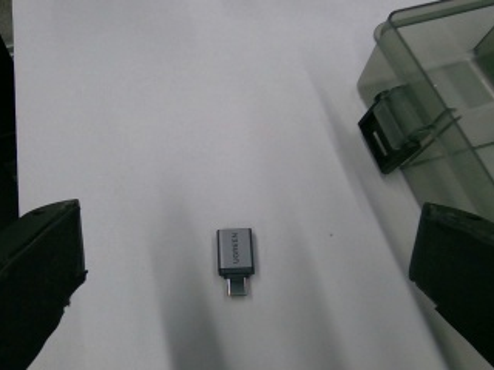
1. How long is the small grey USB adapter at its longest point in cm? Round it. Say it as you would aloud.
three centimetres
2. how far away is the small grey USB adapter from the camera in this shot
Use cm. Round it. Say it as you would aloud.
thirteen centimetres
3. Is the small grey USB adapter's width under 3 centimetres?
yes
